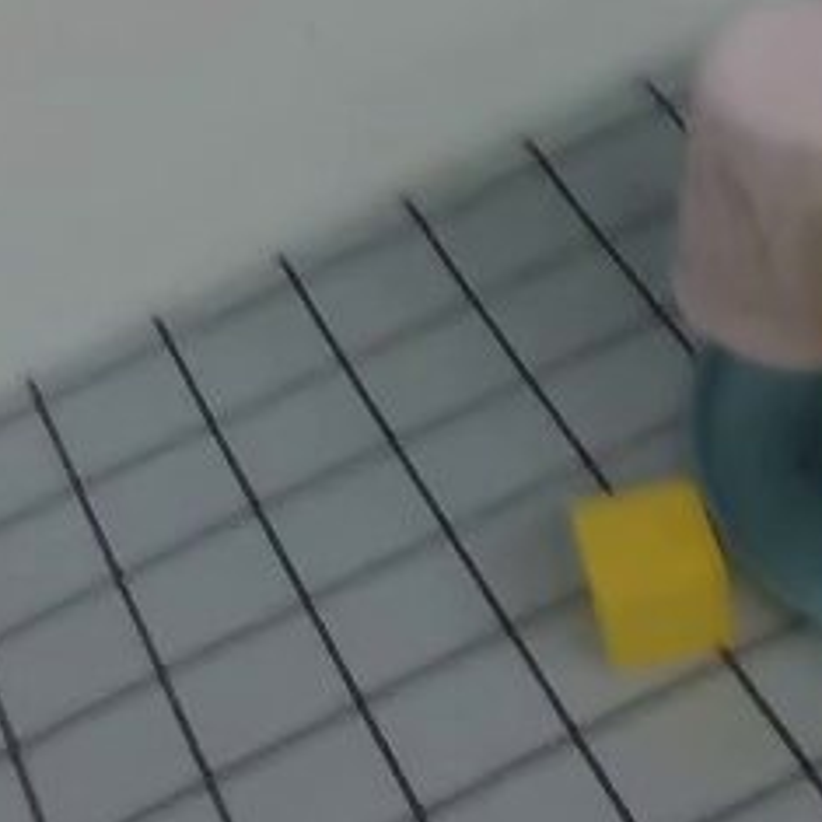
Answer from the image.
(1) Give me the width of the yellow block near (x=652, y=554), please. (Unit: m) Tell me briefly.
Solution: About 0.038 m.
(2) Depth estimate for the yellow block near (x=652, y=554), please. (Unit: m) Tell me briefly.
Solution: The camera is 0.614 m from the yellow block near (x=652, y=554).
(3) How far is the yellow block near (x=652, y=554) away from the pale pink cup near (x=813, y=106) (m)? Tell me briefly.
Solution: Roughly 0.142 m.
